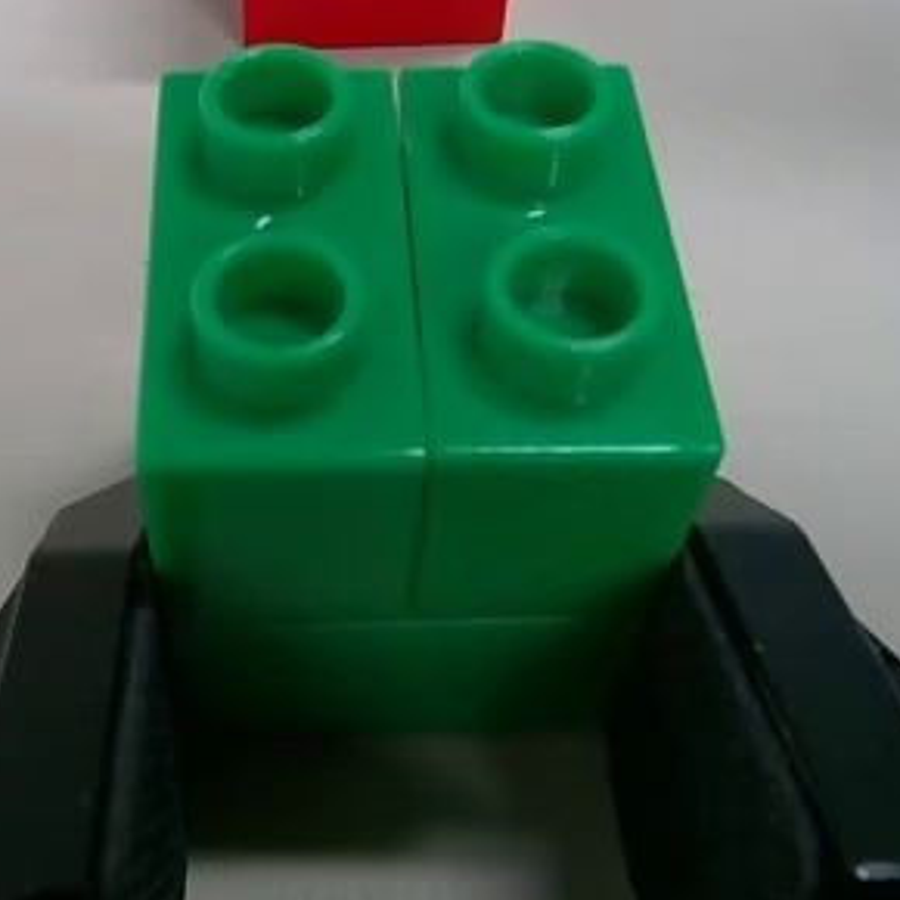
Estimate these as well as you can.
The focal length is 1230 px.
true length of the green cube at (x=572, y=432) - 3.9 centimeters
depth reading for the green cube at (x=572, y=432) - 6.9 centimeters
the green cube at (x=572, y=432) width across - 1.6 centimeters
